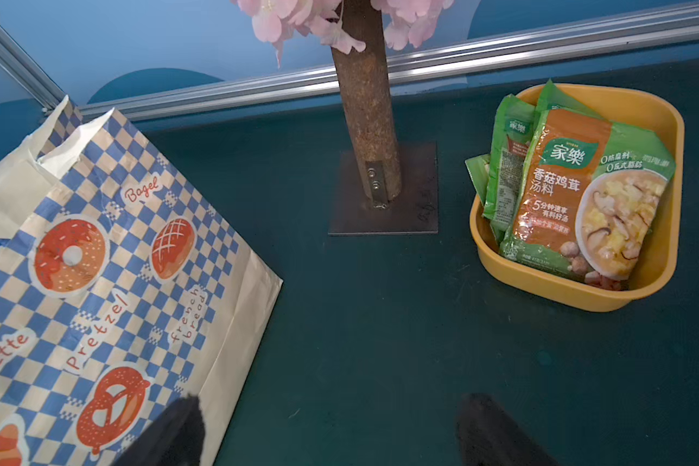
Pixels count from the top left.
Q: Is the blue-and-white checkered bag @ (x=71, y=301) positioned less than 12 centimetres from the arm's fingertips? Return a boolean.
A: False
Q: Is the condiment packets @ (x=584, y=195) inside 20 centimetres of the manipulator's finger tips? Return a boolean.
A: False
Q: L/R offset to the metal base plate @ (x=385, y=200) from the tips, in centimeters? Positive means left.
A: -8.0
Q: How much farther forward along the gripper's pointing direction is the metal base plate @ (x=385, y=200) than the fingertips, in centimeters?
A: 38.0
